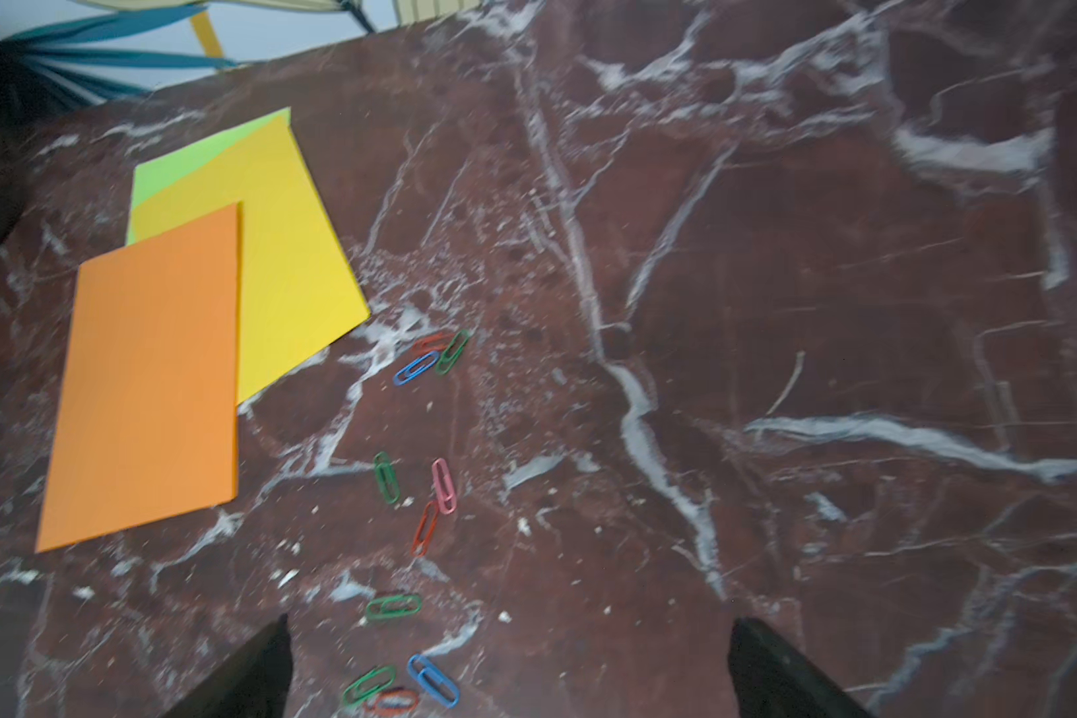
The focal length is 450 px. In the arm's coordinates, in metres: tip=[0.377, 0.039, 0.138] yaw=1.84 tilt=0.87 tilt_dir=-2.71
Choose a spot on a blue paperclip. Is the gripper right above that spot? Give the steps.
Blue paperclip: pixel (429, 678)
Spot straight below the gripper: (560, 612)
Gap right in the picture ~ -0.064 m
Gap up in the picture ~ -0.028 m
Picture right, in the arm's axes = (cos(yaw), sin(yaw)) = (cos(1.84), sin(1.84)) = (-0.266, 0.964)
Picture up, in the arm's axes = (-sin(yaw), cos(yaw)) = (-0.964, -0.266)
Move = gap right * picture right + gap up * picture up = -0.064 * (-0.266, 0.964) + (-0.028) * (-0.964, -0.266) = (0.044, -0.054) m
New position = tip + move = (0.377, 0.039) + (0.044, -0.054) = (0.421, -0.015) m
Length of the move = sqrt(0.044**2 + (-0.054)**2) = 0.070 m
Lined up (within 0.02 m)? 0.070 >= 0.02, so no
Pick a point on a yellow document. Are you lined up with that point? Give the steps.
Yellow document: pixel (302, 303)
Spot straight below the gripper: (560, 612)
Gap right in the picture ~ -0.166 m
Gap up in the picture ~ 0.173 m
Picture right, in the arm's axes = (cos(yaw), sin(yaw)) = (cos(1.84), sin(1.84)) = (-0.266, 0.964)
Picture up, in the arm's axes = (-sin(yaw), cos(yaw)) = (-0.964, -0.266)
Move = gap right * picture right + gap up * picture up = -0.166 * (-0.266, 0.964) + 0.173 * (-0.964, -0.266) = (-0.123, -0.206) m
New position = tip + move = (0.377, 0.039) + (-0.123, -0.206) = (0.254, -0.167) m
Length of the move = sqrt((-0.123)**2 + (-0.206)**2) = 0.240 m
Lined up (within 0.02 m)? 0.240 >= 0.02, so no
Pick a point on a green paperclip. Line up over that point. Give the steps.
Green paperclip: pixel (355, 694)
Spot straight below the gripper: (560, 612)
Gap right in the picture ~ -0.102 m
Gap up in the picture ~ -0.036 m
Picture right, in the arm's axes = (cos(yaw), sin(yaw)) = (cos(1.84), sin(1.84)) = (-0.266, 0.964)
Picture up, in the arm's axes = (-sin(yaw), cos(yaw)) = (-0.964, -0.266)
Move = gap right * picture right + gap up * picture up = -0.102 * (-0.266, 0.964) + (-0.036) * (-0.964, -0.266) = (0.062, -0.089) m
New position = tip + move = (0.377, 0.039) + (0.062, -0.089) = (0.439, -0.050) m
Length of the move = sqrt(0.062**2 + (-0.089)**2) = 0.108 m
Already lined up (within 0.02 m)? 0.108 >= 0.02, so no
